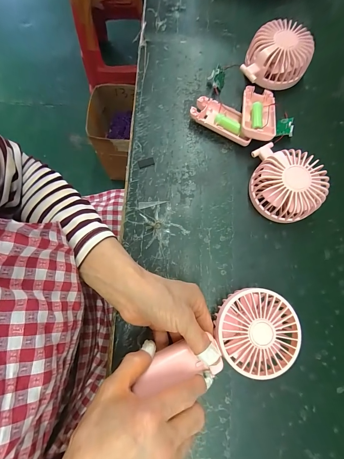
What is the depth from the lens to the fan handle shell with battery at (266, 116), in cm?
33.2
